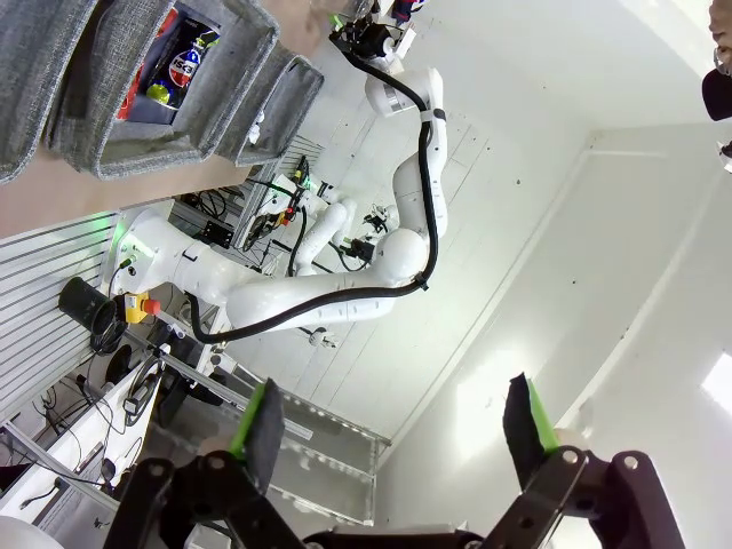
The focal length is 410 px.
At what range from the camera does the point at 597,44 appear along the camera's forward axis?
1859 millimetres

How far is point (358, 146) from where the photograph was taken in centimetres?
349.7

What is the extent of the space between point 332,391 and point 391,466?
1015 mm

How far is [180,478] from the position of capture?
93 mm

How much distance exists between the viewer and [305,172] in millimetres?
2386

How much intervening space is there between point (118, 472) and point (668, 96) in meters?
3.226

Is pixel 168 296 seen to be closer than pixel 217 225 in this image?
No

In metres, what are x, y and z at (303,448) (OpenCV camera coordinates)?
(-0.658, 1.636, 3.776)

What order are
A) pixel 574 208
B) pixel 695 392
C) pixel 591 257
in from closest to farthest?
pixel 695 392, pixel 591 257, pixel 574 208

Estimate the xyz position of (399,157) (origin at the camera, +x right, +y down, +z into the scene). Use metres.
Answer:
(0.246, -1.070, 3.492)

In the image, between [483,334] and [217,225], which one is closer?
[217,225]

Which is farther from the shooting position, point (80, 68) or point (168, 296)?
point (168, 296)

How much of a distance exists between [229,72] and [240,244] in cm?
153.3

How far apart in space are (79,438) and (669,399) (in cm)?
214.8

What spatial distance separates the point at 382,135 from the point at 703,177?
2555 mm

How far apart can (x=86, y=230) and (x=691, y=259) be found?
2.390 m

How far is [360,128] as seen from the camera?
3.444 meters

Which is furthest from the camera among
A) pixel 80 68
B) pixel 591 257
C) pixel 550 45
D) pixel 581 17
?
pixel 591 257

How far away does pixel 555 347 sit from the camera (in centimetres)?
254.0

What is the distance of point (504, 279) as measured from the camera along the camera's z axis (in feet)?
12.228

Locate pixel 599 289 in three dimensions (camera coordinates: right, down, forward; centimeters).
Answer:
(143.8, 5.9, 234.4)

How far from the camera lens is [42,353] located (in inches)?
25.71

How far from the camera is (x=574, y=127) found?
3.243m
